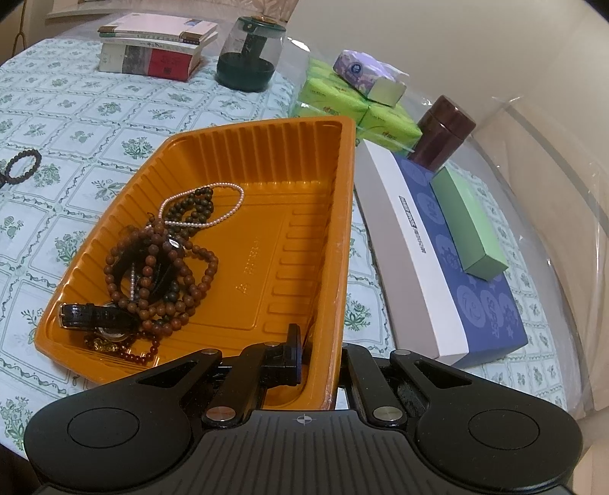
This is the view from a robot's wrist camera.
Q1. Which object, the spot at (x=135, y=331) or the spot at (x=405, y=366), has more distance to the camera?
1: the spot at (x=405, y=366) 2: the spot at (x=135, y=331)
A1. 2: the spot at (x=135, y=331)

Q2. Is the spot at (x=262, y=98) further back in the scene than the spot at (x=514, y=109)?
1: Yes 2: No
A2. 2: No

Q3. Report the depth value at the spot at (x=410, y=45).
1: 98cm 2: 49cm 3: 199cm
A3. 1: 98cm

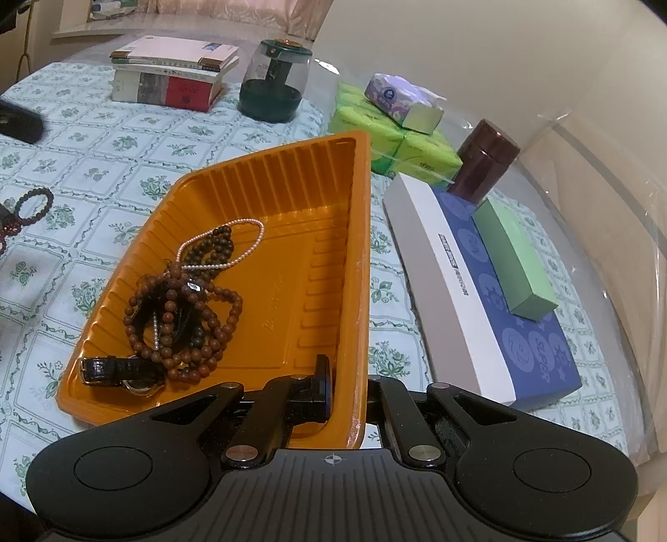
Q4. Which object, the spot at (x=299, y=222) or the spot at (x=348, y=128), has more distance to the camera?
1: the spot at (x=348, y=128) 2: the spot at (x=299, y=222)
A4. 1: the spot at (x=348, y=128)

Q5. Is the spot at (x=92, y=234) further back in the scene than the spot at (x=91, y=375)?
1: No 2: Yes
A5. 2: Yes

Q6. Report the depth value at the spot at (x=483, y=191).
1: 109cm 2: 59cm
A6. 2: 59cm

